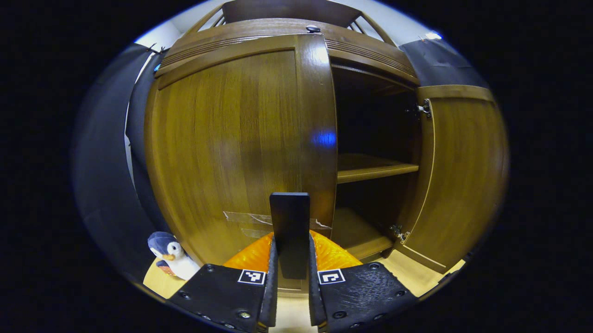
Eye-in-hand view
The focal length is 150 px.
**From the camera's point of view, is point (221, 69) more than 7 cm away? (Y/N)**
Y

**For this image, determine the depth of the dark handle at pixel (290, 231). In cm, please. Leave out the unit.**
12

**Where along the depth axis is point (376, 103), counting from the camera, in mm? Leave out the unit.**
344

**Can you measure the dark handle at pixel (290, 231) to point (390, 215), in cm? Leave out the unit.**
39

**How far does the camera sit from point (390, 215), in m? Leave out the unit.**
0.36

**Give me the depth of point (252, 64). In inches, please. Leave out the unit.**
5

